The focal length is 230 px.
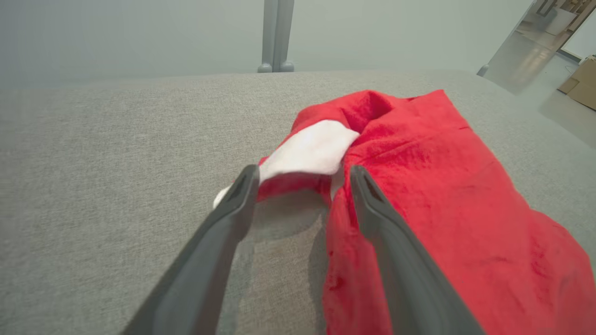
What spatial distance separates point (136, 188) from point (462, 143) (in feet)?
0.721

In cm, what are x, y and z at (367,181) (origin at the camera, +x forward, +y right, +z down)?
(9.1, 2.8, 0.9)

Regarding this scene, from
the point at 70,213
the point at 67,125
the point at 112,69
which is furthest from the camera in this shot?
the point at 112,69

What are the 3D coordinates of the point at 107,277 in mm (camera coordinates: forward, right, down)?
(126, -110, 68)

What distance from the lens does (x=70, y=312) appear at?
112mm

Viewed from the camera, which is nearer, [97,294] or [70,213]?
[97,294]

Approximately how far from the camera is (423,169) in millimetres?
126

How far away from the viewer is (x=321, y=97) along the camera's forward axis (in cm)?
29.3

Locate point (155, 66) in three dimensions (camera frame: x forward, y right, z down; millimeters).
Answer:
(519, -331, -220)

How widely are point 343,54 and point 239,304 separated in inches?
28.11

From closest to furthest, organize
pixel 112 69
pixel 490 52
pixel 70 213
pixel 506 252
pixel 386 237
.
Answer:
pixel 386 237, pixel 506 252, pixel 70 213, pixel 112 69, pixel 490 52

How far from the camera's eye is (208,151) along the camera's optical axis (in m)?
0.199

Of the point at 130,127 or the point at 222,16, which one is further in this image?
the point at 222,16

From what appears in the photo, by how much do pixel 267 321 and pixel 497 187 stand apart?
151 millimetres

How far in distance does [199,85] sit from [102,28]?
1.159 ft

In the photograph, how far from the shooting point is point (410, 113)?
14.0 centimetres

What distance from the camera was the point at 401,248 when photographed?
6.6 centimetres

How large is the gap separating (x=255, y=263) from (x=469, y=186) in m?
0.134

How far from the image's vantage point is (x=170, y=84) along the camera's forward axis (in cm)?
27.3

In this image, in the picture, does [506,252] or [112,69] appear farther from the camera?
[112,69]

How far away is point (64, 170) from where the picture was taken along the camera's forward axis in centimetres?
16.5

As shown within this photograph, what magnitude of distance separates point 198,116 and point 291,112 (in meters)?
0.100

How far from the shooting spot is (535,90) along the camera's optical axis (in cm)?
166.5
